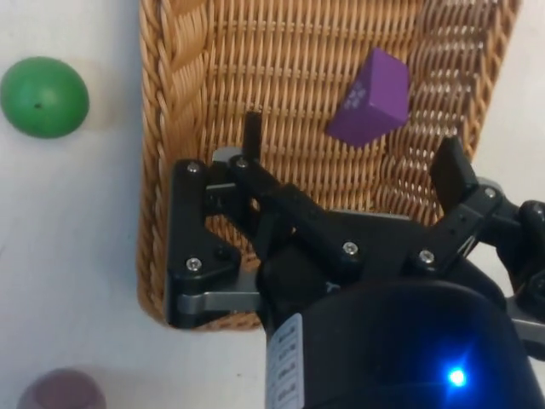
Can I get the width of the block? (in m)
0.040
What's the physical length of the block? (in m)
0.060
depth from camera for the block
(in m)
0.307
